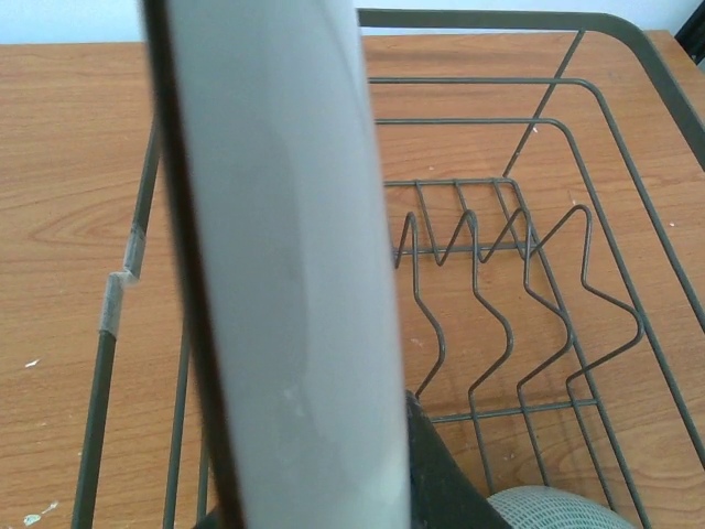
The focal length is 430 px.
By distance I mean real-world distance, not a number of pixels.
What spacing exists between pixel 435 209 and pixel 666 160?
219 mm

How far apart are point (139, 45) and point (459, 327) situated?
36.1 centimetres

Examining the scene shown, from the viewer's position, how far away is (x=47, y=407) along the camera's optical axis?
0.755 ft

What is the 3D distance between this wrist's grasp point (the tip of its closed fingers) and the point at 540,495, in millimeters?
139

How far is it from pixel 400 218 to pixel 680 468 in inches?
8.80

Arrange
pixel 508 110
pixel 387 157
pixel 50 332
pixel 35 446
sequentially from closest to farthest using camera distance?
pixel 35 446
pixel 50 332
pixel 387 157
pixel 508 110

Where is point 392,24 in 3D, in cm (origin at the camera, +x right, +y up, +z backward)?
(2.2, 13.0, -23.4)

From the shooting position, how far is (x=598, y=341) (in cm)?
27.7

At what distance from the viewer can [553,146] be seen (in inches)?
14.21

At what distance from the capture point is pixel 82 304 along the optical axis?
0.259m

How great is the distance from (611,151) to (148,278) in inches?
14.86

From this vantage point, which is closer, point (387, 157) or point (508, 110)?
point (387, 157)

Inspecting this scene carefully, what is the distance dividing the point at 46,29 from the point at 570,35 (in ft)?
1.626

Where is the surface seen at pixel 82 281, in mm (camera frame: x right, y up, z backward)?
(-168, -12, -266)

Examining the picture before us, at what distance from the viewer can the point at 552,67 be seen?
0.415 metres

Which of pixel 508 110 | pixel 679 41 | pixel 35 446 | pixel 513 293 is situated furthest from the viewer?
pixel 679 41

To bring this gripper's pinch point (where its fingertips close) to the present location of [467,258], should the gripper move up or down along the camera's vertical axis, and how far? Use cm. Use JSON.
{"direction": "up", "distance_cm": 3.5}

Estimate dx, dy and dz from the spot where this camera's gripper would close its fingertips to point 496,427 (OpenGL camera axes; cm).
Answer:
(8.1, -6.2, -15.0)

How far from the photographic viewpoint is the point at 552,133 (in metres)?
0.368

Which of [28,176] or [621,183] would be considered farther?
[621,183]

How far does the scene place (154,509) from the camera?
21.2 cm

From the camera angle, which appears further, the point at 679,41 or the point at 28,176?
the point at 679,41

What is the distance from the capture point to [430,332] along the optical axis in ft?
0.887

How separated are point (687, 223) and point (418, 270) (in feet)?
0.740

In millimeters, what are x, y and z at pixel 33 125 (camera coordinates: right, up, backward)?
(-242, 104, -323)

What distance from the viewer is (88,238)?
11.06 inches

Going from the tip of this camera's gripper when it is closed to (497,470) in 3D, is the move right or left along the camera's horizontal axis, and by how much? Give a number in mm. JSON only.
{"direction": "right", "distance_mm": 78}
